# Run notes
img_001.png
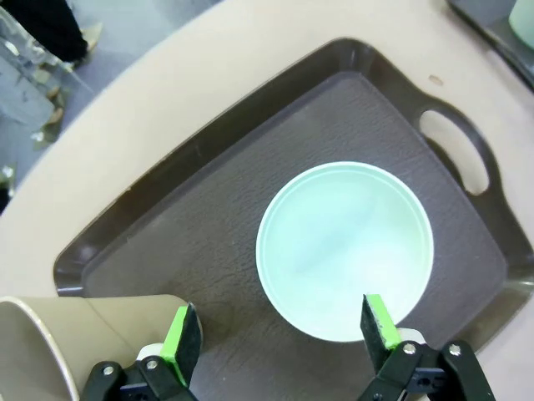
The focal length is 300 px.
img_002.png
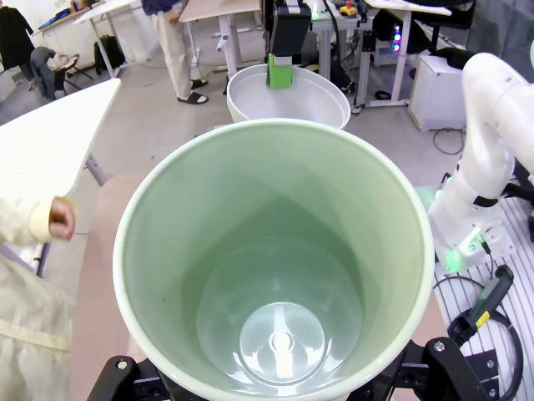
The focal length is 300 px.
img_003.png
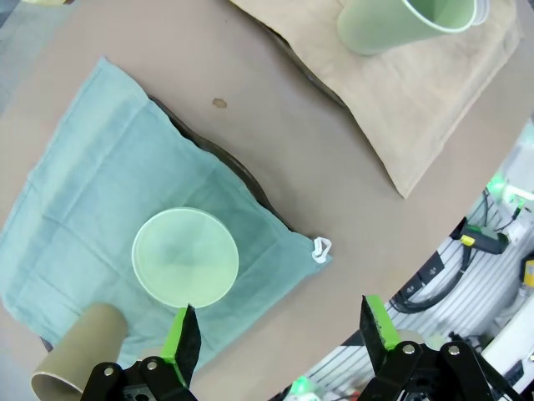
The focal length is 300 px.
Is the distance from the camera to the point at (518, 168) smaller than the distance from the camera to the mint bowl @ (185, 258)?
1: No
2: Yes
1
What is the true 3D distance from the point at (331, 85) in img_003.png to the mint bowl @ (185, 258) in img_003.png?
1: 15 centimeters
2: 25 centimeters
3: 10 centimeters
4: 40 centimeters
2
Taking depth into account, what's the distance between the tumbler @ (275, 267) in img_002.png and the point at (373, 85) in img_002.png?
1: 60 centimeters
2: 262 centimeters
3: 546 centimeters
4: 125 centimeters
2
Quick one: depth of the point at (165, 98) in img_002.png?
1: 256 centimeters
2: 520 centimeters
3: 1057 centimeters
1
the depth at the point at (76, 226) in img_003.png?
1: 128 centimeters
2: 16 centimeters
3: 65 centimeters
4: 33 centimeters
4
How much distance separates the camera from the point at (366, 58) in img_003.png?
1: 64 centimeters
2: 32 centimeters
2
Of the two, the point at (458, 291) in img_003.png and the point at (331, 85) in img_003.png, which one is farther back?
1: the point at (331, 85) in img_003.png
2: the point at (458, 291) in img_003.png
2
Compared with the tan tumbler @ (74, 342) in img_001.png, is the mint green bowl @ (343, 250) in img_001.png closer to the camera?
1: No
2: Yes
1
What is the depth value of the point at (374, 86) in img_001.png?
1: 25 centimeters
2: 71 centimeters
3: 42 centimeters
1
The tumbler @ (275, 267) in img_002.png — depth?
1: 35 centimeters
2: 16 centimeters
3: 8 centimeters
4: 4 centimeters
2
